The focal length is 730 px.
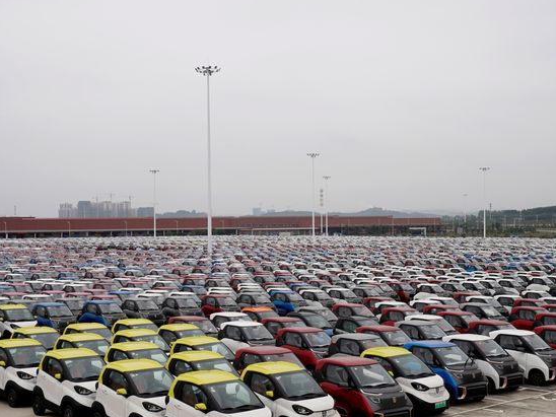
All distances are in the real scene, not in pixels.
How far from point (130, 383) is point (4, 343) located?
5253mm

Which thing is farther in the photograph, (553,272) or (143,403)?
(553,272)

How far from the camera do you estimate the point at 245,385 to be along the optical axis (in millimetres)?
13617

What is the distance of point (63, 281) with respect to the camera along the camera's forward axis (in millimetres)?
38605

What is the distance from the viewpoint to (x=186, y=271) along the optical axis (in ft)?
156

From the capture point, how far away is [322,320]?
24644 millimetres

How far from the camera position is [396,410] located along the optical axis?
14601 mm

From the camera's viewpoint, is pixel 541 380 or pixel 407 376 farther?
pixel 541 380

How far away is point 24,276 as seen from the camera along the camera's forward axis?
144 ft

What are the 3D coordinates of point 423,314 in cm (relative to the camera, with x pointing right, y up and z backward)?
(503, -365, -2515)

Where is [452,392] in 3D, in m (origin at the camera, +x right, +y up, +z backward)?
(4.05, -4.28, -16.91)

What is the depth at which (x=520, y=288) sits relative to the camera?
37.8 m

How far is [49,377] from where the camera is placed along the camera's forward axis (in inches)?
627

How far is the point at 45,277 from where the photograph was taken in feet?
145

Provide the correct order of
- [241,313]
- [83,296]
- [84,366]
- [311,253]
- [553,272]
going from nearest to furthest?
[84,366] → [241,313] → [83,296] → [553,272] → [311,253]

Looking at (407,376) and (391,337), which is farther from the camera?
(391,337)

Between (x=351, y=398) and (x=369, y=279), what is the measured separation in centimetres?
2438

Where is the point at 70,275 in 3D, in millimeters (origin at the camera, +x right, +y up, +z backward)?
(-12604, -4074, -44158)

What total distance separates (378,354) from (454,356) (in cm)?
222

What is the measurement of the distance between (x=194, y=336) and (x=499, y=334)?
8.64 metres

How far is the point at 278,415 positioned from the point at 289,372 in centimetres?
105

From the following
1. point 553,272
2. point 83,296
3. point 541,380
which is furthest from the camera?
point 553,272

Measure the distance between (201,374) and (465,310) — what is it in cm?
1600
